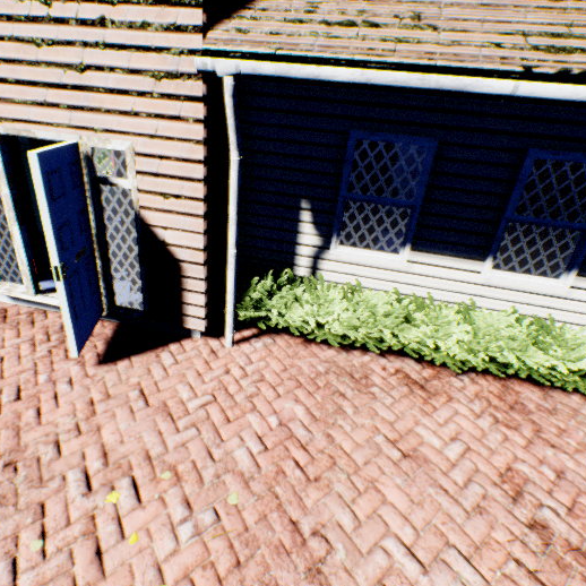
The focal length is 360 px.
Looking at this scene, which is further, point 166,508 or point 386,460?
point 386,460

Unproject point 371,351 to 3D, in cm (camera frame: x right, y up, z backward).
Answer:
(108, -81, -507)

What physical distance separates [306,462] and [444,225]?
3.34 m

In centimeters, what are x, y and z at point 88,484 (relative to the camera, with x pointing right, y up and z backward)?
(-171, -161, -294)

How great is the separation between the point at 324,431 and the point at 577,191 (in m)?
4.35

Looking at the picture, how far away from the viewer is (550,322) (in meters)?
4.86

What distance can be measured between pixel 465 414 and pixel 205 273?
3.42 meters

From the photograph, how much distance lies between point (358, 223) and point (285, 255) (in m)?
1.17

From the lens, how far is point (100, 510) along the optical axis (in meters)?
2.76

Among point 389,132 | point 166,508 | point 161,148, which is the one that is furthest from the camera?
point 389,132

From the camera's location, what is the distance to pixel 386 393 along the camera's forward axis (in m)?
4.33

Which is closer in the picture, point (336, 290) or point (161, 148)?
point (161, 148)

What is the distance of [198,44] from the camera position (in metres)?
3.35

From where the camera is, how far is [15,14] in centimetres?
351

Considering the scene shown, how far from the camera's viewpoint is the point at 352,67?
10.4 feet

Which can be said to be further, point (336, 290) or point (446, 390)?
point (336, 290)

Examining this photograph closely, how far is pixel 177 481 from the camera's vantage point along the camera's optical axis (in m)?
3.05

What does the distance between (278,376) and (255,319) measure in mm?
960

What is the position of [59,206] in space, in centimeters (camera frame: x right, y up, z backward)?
(-232, 86, -348)

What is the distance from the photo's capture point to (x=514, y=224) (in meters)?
5.02

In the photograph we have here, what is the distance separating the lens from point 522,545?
114 inches

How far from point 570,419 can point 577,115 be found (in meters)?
3.33

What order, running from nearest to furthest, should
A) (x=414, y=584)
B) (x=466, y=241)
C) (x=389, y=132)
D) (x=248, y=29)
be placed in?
(x=414, y=584)
(x=248, y=29)
(x=389, y=132)
(x=466, y=241)
